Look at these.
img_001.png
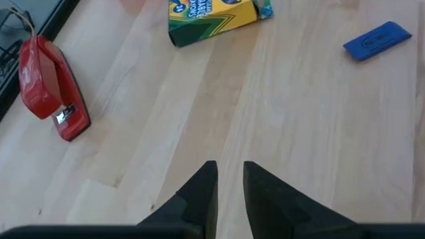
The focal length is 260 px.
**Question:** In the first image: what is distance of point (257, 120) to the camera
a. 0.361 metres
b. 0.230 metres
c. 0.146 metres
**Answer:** b

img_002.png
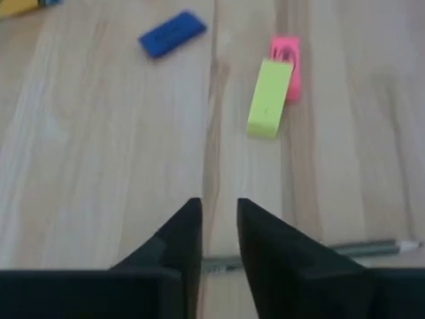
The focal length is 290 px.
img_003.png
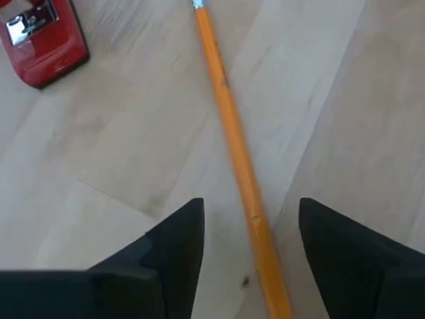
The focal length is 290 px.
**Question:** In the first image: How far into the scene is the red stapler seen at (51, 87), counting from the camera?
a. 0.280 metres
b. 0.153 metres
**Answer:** a

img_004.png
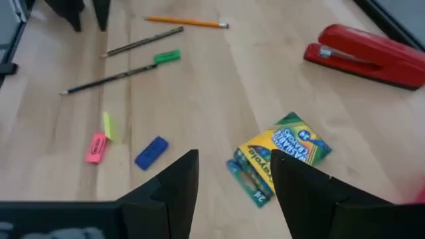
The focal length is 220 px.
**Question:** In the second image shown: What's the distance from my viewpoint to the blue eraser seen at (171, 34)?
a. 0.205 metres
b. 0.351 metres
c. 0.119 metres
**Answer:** a

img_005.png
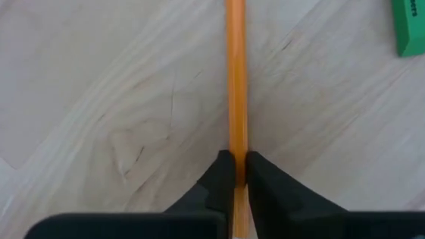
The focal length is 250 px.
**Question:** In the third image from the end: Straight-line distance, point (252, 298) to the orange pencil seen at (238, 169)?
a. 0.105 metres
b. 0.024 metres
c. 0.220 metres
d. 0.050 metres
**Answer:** d

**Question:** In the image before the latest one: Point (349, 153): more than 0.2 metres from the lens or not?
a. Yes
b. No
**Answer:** a

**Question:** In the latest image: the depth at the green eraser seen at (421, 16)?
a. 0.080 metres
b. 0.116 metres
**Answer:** a

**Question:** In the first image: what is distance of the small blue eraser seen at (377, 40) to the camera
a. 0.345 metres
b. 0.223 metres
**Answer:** b

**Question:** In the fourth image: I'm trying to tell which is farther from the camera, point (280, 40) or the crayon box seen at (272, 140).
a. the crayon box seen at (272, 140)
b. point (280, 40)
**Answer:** b

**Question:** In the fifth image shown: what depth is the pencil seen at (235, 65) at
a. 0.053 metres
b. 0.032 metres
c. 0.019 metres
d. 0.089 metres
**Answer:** d

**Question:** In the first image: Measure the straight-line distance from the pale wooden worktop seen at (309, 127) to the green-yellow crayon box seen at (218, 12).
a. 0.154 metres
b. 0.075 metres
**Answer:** a

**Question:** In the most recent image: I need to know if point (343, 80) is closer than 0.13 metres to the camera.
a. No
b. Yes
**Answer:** b

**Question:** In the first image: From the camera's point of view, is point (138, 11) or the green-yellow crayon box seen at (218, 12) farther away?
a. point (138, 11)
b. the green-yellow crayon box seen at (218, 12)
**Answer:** a

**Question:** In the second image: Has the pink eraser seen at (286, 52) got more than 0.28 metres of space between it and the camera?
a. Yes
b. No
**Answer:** b

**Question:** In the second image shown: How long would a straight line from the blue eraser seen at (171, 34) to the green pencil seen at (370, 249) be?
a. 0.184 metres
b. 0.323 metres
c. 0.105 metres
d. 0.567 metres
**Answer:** a

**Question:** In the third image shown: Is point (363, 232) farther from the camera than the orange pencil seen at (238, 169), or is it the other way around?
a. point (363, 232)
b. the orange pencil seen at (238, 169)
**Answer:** b

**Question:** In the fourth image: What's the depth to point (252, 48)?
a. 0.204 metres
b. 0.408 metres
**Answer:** b

